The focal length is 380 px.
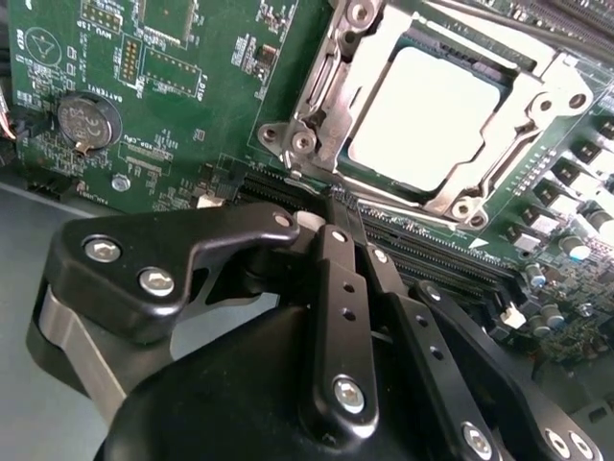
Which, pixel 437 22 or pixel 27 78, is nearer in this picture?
pixel 437 22

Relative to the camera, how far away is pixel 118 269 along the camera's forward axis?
7.2cm

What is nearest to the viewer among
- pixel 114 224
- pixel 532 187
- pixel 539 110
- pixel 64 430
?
pixel 114 224

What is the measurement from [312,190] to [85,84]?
94mm

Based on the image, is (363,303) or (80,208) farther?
(80,208)

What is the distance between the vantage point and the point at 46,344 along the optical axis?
0.078 metres

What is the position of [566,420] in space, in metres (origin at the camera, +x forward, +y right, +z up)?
(0.087, 0.060, -0.045)

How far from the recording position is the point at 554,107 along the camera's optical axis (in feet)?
0.419

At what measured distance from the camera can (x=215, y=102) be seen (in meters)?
0.140

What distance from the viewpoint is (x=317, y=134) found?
13.9 cm

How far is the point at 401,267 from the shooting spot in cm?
17.7

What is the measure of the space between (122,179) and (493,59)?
148 mm

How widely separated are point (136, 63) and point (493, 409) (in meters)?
0.153

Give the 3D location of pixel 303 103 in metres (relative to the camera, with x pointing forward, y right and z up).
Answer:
(0.133, -0.001, 0.043)

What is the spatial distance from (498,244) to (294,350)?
0.128 metres

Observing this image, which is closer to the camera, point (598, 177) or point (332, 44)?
point (332, 44)

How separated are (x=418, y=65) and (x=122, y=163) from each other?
0.121 meters

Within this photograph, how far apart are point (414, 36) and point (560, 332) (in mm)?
175

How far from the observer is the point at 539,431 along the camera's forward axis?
7.9 centimetres

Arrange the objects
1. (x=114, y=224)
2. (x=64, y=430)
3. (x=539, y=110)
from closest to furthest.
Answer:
(x=114, y=224) → (x=64, y=430) → (x=539, y=110)

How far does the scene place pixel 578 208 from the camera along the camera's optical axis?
156mm

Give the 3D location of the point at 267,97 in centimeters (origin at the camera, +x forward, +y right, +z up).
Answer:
(13.8, -1.4, 4.7)

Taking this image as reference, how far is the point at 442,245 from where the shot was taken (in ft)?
0.558
